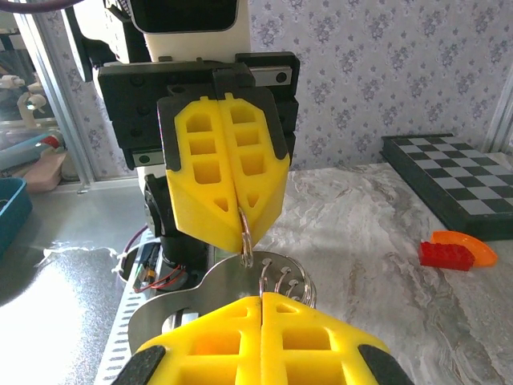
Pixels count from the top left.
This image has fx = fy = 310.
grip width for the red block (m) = 0.034
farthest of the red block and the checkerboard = checkerboard
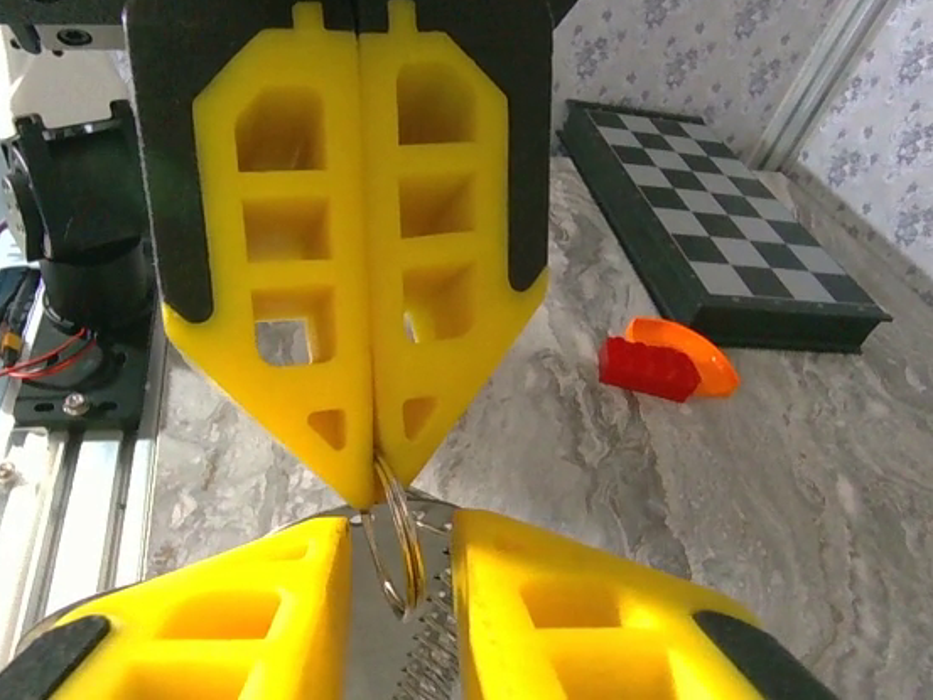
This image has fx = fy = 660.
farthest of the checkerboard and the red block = checkerboard
